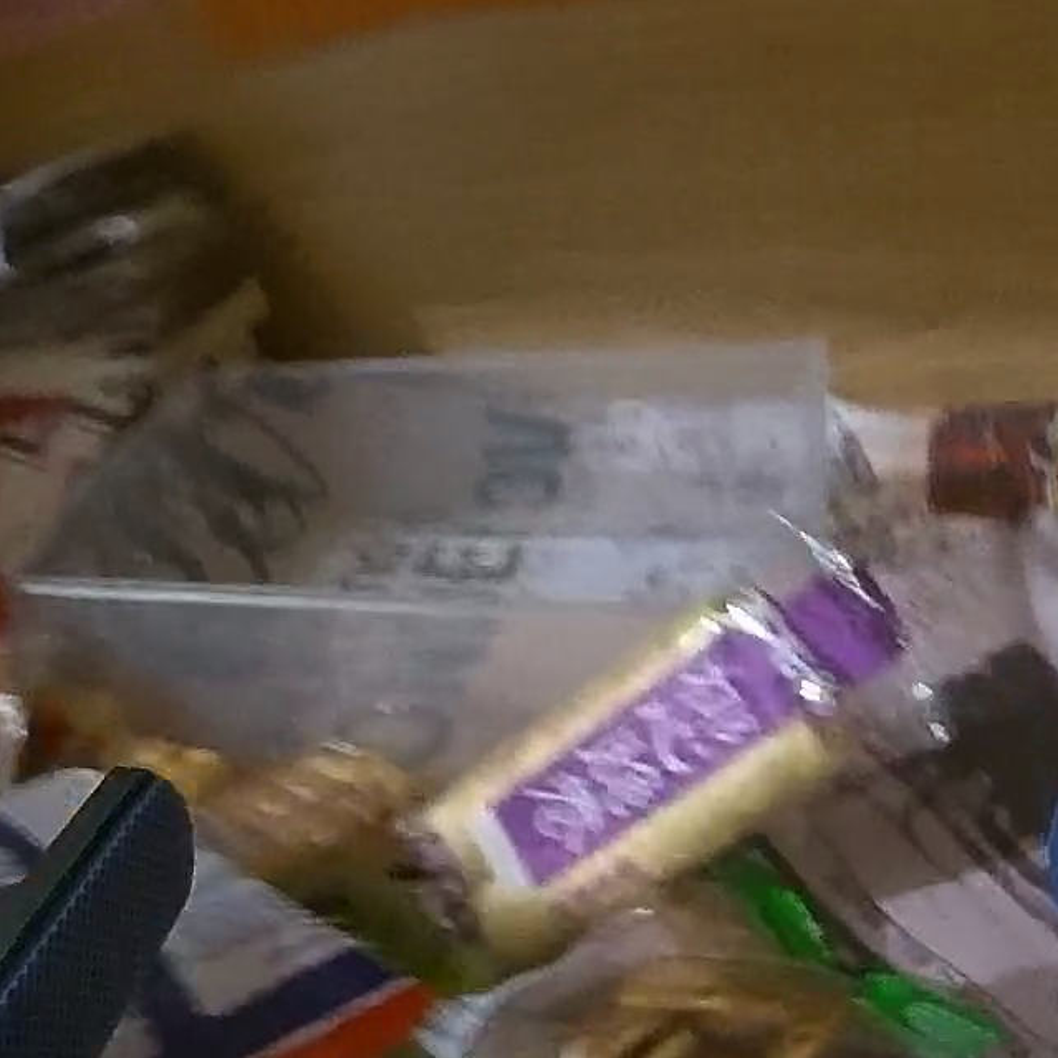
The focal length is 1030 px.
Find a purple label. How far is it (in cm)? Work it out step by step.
Position in the image: (726, 699)
Opposite edges: (618, 714), (678, 797)
Size in pixels = sqrt((678 - 618)^2 + (797 - 714)^2) = 102 px
Actual size: about 2.1 cm
Distance = focal length * actual size / size in pixels = 1030 * 2.1 / 102 = 21.2 cm
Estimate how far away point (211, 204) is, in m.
0.46
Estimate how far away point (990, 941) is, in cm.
21.1
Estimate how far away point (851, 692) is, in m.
0.19
